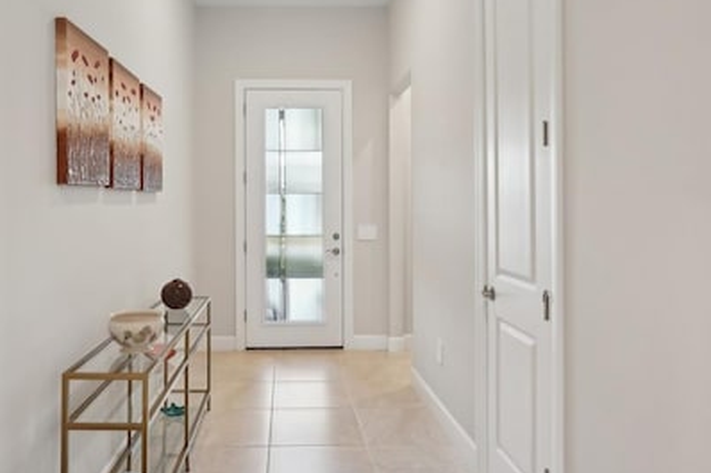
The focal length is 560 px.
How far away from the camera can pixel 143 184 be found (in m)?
2.81

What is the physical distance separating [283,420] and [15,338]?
1.97 m

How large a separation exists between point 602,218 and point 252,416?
7.79ft

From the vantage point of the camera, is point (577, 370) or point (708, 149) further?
point (577, 370)

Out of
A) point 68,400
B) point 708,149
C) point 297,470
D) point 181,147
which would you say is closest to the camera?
point 708,149

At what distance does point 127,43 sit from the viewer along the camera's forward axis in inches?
103

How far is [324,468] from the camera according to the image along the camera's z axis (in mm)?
2675

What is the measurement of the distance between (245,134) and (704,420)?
4013 mm

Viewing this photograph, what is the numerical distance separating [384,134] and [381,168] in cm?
29

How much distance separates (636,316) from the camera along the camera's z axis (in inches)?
57.8

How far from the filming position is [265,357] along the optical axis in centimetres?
458

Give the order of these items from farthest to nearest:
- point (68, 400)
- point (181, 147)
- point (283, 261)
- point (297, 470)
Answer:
point (283, 261)
point (181, 147)
point (297, 470)
point (68, 400)

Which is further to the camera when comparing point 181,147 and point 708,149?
point 181,147

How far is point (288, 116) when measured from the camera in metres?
4.71

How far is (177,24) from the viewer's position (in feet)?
12.5

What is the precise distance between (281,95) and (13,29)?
330cm

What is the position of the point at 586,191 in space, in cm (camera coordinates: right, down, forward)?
(66, -13, 167)

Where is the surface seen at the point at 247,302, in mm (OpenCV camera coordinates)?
(-936, 558, 4779)

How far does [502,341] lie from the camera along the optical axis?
91.8 inches

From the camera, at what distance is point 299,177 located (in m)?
4.77

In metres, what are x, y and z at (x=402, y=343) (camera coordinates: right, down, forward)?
(0.39, 0.90, 4.90)

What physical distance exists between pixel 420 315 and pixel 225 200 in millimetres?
1990

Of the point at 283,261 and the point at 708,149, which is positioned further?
the point at 283,261
